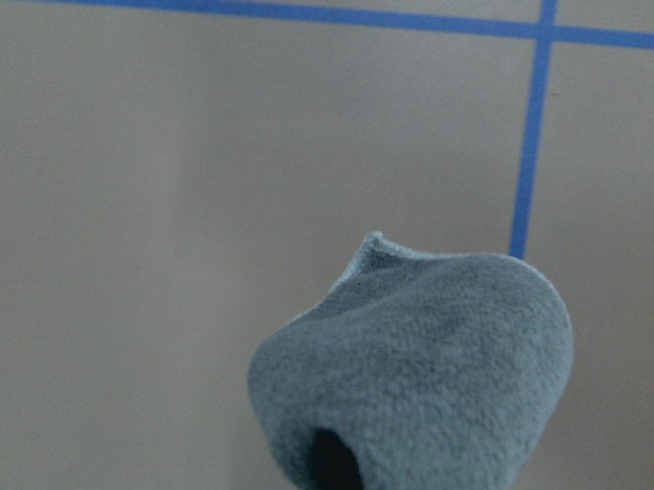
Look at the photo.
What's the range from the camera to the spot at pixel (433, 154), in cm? 29.5 cm
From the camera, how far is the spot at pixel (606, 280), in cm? 28.9 cm
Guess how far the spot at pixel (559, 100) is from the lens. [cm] 28.9 cm
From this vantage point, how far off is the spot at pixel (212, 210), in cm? 30.4 cm
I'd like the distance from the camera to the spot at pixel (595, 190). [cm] 28.9 cm
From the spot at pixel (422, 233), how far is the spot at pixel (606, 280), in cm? 11.5 cm
